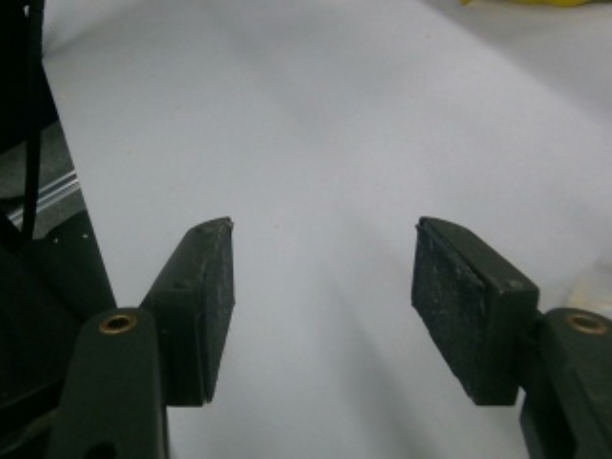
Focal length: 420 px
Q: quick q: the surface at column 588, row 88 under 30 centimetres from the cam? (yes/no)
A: Yes.
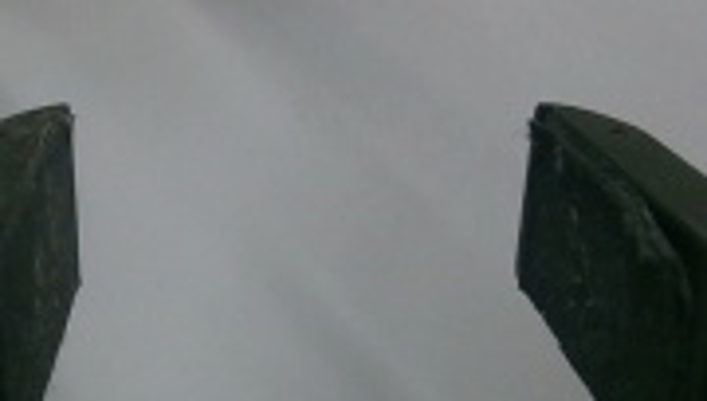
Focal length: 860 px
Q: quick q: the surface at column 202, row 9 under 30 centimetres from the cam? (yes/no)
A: Yes.
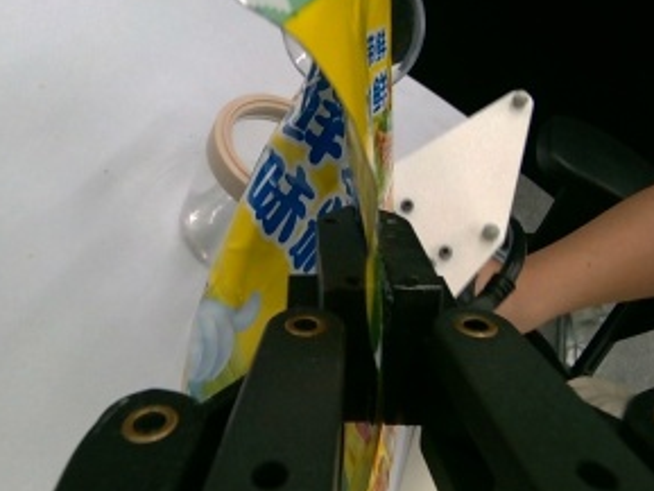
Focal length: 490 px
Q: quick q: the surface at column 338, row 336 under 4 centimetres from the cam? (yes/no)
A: No.
